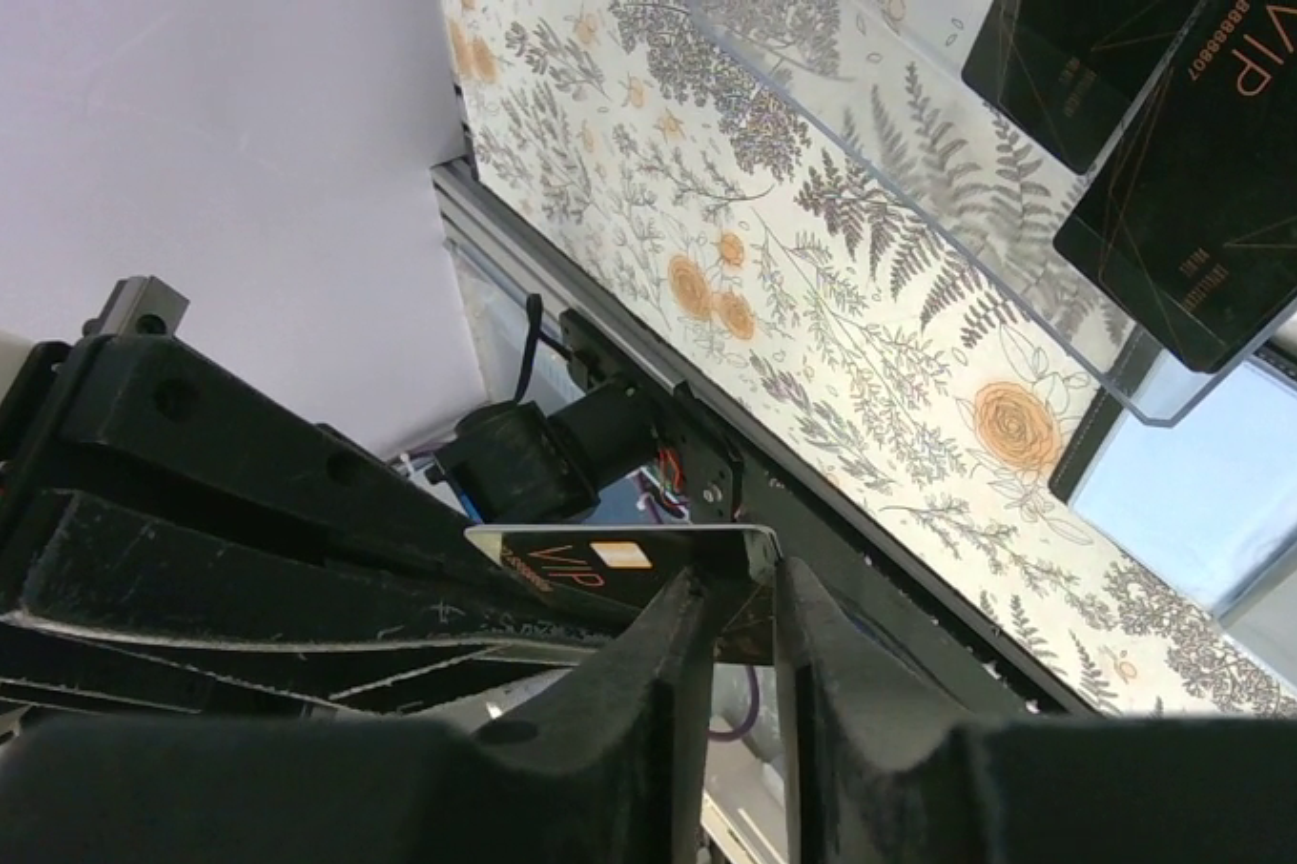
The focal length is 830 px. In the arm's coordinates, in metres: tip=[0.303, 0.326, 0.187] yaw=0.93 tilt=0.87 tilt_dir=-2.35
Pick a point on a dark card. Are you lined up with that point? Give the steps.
Dark card: pixel (1294, 132)
Spot straight below the gripper: (743, 568)
Error right in the picture ~ 0.015 m
Error up in the picture ~ 0.046 m
Picture right, in the arm's axes = (cos(yaw), sin(yaw)) = (cos(0.93), sin(0.93)) = (0.598, 0.802)
Picture up, in the arm's axes = (-sin(yaw), cos(yaw)) = (-0.802, 0.598)
Move = error right * picture right + error up * picture up = 0.015 * (0.598, 0.802) + 0.046 * (-0.802, 0.598) = (-0.028, 0.040) m
New position = tip + move = (0.303, 0.326) + (-0.028, 0.040) = (0.275, 0.366) m
Distance to move = sqrt((-0.028)**2 + 0.040**2) = 0.049 m
Lined up (within 0.02 m)? 0.049 >= 0.02, so no
